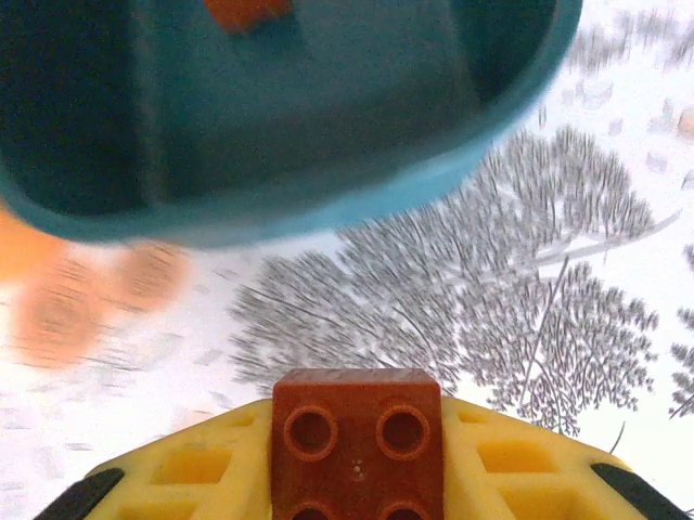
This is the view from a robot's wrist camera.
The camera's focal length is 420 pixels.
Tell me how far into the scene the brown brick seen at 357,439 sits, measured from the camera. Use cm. 7.6 cm
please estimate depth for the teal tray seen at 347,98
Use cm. 16.8 cm
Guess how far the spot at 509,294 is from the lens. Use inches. 5.8 in
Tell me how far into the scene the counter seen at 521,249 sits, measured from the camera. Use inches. 5.8 in
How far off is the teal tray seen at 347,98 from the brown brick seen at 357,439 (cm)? 13.3 cm
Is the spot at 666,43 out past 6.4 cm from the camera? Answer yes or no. yes
